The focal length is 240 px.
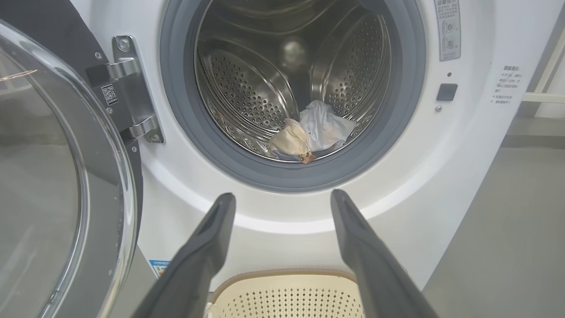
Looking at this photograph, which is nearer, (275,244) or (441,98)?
(441,98)

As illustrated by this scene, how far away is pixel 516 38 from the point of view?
0.24 meters

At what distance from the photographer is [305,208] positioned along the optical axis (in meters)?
0.40

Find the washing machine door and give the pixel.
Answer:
(34, 179)

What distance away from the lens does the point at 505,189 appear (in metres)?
0.82

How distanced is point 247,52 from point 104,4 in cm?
33.1

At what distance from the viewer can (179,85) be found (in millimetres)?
299

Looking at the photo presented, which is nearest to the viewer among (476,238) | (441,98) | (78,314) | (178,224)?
(78,314)

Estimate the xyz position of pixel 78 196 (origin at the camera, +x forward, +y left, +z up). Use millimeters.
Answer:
(226, 193, -35)

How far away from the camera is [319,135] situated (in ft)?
1.41

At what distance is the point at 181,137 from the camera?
339 millimetres

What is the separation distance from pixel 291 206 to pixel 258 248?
104 millimetres

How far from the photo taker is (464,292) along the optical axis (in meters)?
0.51

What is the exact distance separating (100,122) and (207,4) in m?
0.17

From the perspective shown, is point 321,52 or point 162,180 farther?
point 321,52

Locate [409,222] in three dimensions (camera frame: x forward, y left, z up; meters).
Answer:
(0.384, -0.207, -0.105)

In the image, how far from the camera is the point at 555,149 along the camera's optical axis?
1.05 metres

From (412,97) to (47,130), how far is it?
0.38m
